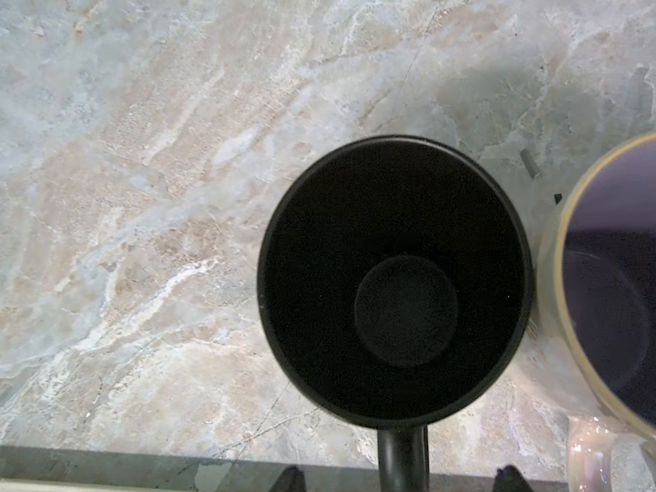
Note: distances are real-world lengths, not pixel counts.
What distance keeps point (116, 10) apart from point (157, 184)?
0.453ft

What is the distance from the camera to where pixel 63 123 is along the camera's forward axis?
30.9 centimetres

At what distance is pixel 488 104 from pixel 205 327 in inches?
8.35

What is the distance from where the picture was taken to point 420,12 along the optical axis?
270 millimetres

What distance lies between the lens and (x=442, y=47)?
0.26 meters

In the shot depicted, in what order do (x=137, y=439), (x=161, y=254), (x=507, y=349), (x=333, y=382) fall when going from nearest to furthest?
(x=507, y=349)
(x=333, y=382)
(x=137, y=439)
(x=161, y=254)

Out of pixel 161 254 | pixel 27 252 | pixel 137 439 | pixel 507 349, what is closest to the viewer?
pixel 507 349

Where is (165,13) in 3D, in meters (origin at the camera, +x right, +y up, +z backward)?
(-0.112, 0.155, -0.316)

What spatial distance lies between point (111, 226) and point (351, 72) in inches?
6.97

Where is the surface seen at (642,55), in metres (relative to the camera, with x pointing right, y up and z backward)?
(0.197, 0.113, -0.226)

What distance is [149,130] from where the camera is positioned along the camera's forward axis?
29.2 centimetres

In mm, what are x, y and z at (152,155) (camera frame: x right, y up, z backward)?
(-110, 54, -286)

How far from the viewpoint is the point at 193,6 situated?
31.2 cm

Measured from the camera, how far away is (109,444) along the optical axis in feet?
0.79

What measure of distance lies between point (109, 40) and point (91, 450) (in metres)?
0.25

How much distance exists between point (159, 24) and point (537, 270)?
310mm

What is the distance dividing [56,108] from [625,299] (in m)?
0.38

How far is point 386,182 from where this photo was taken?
6.14 inches

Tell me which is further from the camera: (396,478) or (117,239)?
(117,239)

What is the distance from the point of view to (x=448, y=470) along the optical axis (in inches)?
7.66

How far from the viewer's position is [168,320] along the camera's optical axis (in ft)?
0.83

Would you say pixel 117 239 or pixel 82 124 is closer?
pixel 117 239

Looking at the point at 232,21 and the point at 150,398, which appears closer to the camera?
the point at 150,398
